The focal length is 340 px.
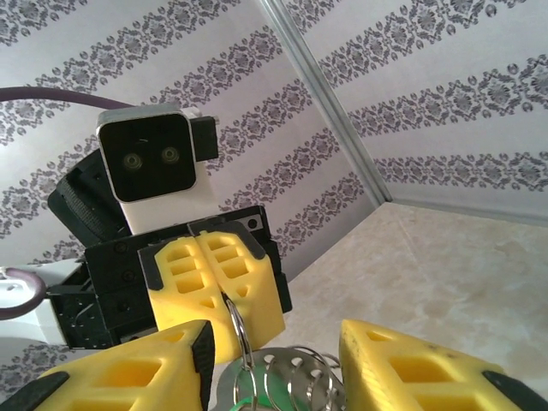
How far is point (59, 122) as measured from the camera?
0.652 m

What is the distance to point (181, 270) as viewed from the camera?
0.472 feet

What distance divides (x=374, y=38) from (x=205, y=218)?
21.52 inches

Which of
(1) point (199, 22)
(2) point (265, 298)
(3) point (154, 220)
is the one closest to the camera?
(2) point (265, 298)

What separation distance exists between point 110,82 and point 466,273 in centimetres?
73.2

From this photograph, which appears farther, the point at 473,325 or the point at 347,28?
the point at 347,28

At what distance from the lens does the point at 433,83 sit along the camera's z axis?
54.5 centimetres

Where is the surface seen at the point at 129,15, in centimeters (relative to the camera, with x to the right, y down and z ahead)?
(-29.0, -38.7, 66.8)

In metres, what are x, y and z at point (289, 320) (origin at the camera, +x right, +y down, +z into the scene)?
(0.031, 0.221, 0.665)

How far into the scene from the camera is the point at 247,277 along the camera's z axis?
13.3cm

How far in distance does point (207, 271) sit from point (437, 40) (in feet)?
1.708

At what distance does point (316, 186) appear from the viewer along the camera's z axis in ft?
2.771

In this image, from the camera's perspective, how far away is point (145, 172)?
0.171m

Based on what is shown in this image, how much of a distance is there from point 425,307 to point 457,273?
78mm

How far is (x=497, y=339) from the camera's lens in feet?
1.290

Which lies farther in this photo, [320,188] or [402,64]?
[320,188]

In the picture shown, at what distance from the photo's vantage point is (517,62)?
421mm
